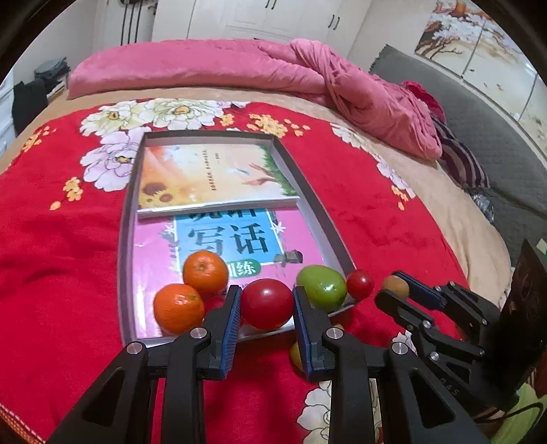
Q: Camera distance of the spot at pixel [454, 228] in inches? Just the number.
A: 17
Q: How far away does the spot at pixel [405, 100] sit from the point where this was shot in inches? Just the number.
A: 28
Q: Is the gap between the camera and the spot at pixel [419, 225] smaller than 30 in?
A: Yep.
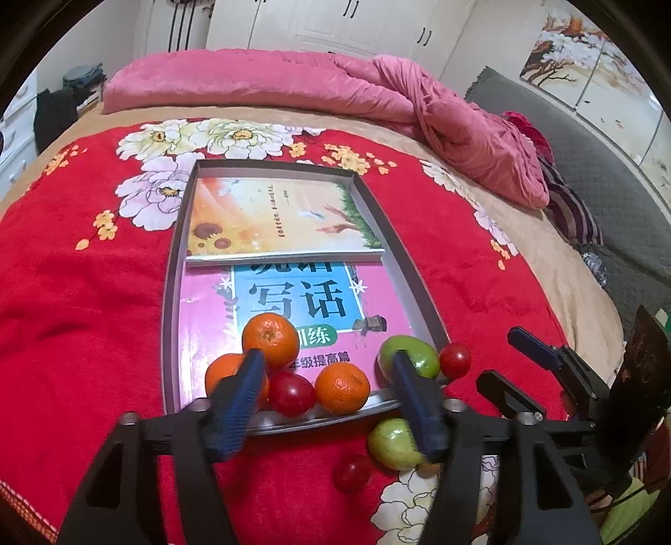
Q: Camera distance of the spot at pixel [229, 370] in inches? Just the number.
A: 5
Q: How far away does the spot at pixel [285, 406] sit from the point where this was shot in inches? Just the number.
A: 6
Q: Is the gap between the camera and the spot at pixel [449, 99] smaller than 10 in?
A: Nope.
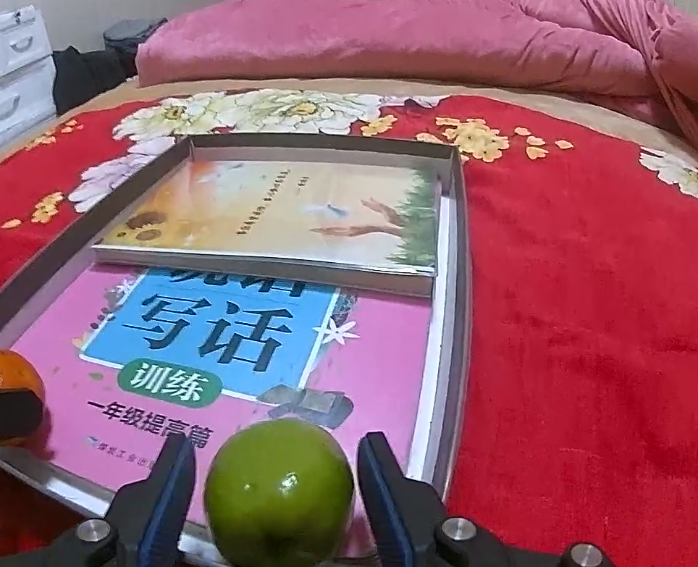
Q: Camera distance of the spot at pixel [328, 265] in inches? Just the number.
A: 9
Q: How far away does the spot at pixel [116, 276] sit from the point where this was shot in inches? Just the number.
A: 9
Q: Is the gap between the camera and the spot at pixel [109, 464] smaller than 3 in?
A: Nope.
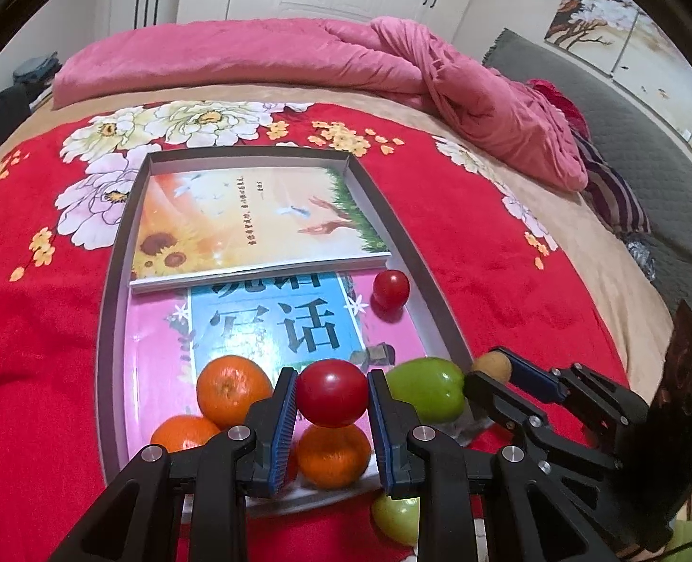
Q: Camera distance of the spot at pixel [326, 478] in inches? Just the number.
A: 5
Q: How far away does the spot at pixel [195, 272] sit from the point where this was shot in inches? Just the number.
A: 7
Q: Is the gap between the camera and the spot at pixel [436, 217] smaller than 5.3 in?
A: Nope.
